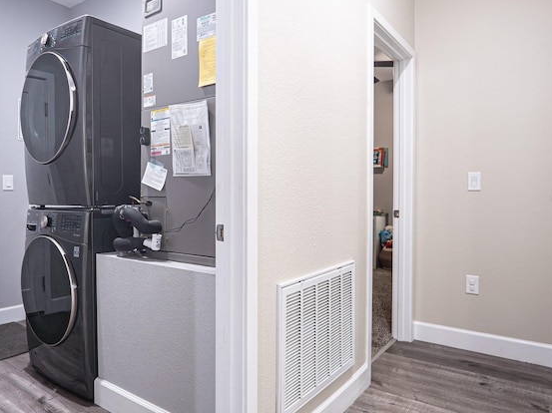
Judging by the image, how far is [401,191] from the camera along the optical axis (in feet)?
9.23

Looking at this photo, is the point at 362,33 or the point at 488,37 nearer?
the point at 362,33

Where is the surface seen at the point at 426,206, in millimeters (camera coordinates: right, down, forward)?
(1067, -5, 2820)

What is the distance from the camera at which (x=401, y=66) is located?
2.79 meters

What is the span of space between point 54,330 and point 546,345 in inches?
111

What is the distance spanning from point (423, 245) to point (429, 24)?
156 cm

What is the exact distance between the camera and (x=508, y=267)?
2.55m

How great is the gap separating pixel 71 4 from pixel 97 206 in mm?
2609

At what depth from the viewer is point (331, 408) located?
5.93 ft

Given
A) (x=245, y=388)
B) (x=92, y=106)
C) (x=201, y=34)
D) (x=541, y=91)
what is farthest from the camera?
(x=541, y=91)

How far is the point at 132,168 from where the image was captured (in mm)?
2073

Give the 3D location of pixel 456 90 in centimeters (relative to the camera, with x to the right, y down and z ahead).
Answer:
(122, -79, 268)

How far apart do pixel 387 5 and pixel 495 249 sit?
1.68 metres

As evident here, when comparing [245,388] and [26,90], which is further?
[26,90]

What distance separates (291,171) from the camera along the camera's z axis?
1524 mm

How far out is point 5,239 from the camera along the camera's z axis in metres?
3.15

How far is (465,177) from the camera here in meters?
2.67

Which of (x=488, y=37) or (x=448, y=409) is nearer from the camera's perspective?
(x=448, y=409)

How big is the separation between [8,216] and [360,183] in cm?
284

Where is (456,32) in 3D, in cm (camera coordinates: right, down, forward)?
(122, -118, 267)

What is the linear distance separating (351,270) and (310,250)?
39 cm

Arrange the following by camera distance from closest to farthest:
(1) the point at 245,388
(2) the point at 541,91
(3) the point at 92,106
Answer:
1. (1) the point at 245,388
2. (3) the point at 92,106
3. (2) the point at 541,91

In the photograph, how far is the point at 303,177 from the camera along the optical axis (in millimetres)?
1597
